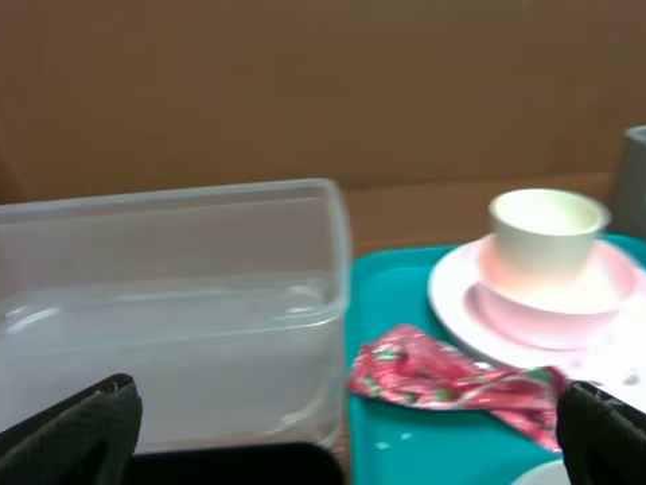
Input: Of the two, the pinkish bowl near (x=552, y=291) and the spot at pixel (x=444, y=239), which one is farther back?
Output: the spot at pixel (x=444, y=239)
Input: What distance is the spot at pixel (x=185, y=333) from the camera at?
Output: roughly 228 mm
Input: which is nearer, the spot at pixel (x=415, y=256) or the spot at pixel (x=164, y=59)
Output: the spot at pixel (x=415, y=256)
Input: Tell me which of the spot at pixel (x=291, y=410) and the spot at pixel (x=432, y=111) is more distant from the lens.
Output: the spot at pixel (x=432, y=111)
